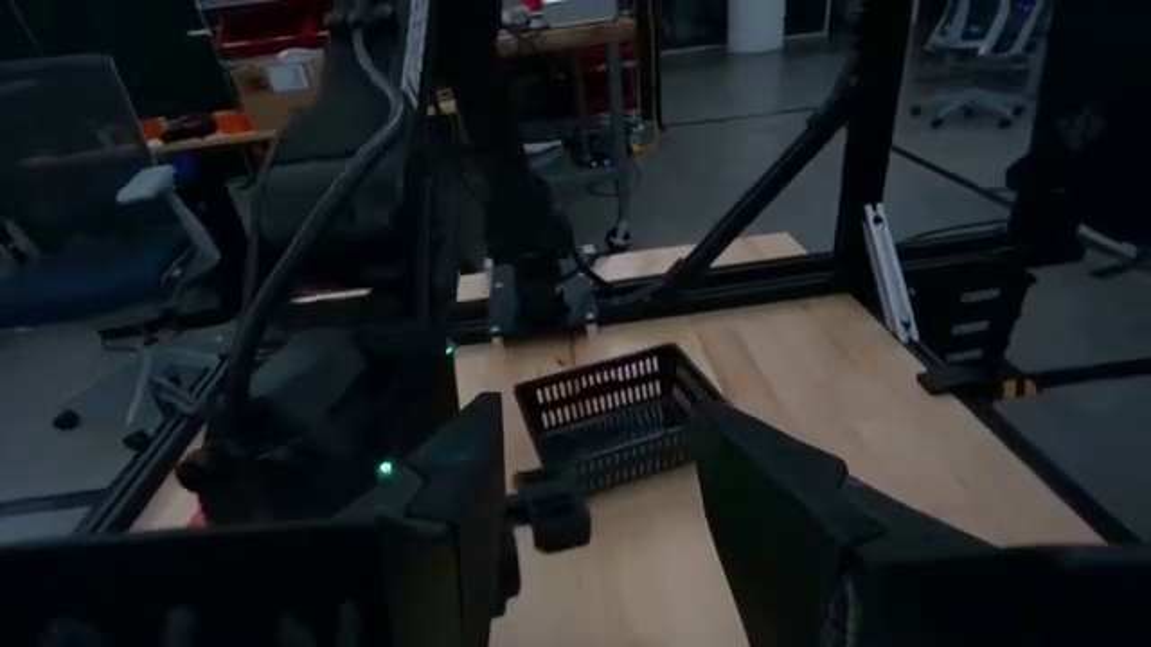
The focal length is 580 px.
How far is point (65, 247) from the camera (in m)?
2.052
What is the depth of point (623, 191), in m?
2.909
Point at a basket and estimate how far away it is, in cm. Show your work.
Pixel: (608, 410)
Endpoints: (534, 444), (720, 394)
Apparent span = sqrt((720 - 534)^2 + (444 - 394)^2) = 193 px
Physical span: about 16.6 cm
Distance from the camera = focal length * physical span / apparent span = 580 * 16.6 / 193 = 49.9 cm
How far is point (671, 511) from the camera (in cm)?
44.0
